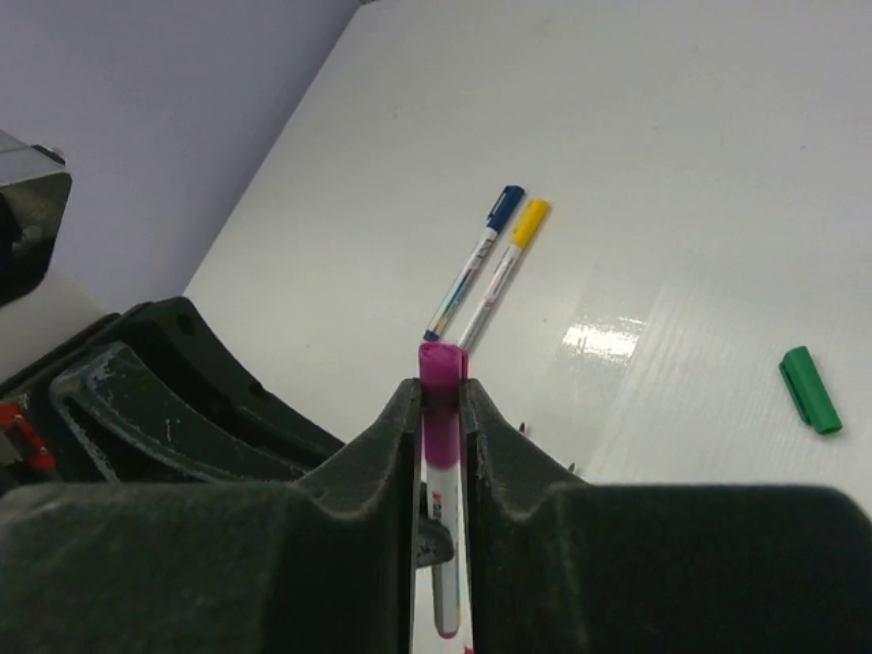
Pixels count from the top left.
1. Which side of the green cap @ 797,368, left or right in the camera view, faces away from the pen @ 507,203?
Right.
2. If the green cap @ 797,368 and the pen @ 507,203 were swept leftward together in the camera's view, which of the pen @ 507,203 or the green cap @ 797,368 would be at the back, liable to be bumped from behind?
The green cap.
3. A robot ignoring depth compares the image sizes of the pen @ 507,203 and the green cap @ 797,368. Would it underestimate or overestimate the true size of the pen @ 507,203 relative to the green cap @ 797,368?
Underestimate.
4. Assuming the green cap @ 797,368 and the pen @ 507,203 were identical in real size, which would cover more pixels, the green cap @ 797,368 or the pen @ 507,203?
The green cap.
